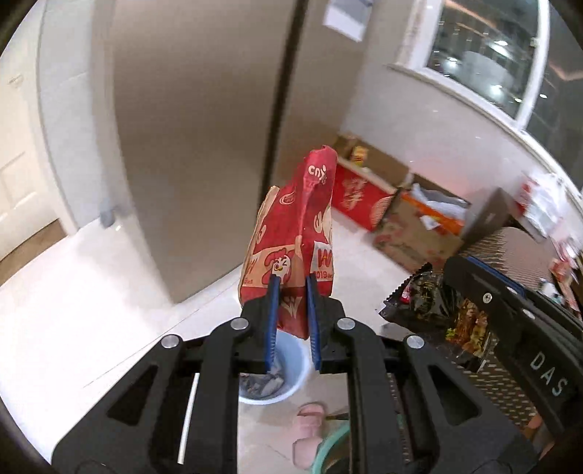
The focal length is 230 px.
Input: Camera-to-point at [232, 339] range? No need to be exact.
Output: 69 mm.
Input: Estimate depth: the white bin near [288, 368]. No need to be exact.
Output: 579 mm.
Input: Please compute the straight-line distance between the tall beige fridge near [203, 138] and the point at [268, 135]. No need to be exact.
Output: 230 mm.
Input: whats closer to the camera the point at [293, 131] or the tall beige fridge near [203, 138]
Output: The tall beige fridge near [203, 138].
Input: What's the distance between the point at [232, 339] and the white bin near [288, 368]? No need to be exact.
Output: 620 mm.
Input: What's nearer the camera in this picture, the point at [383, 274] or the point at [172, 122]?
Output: The point at [172, 122].
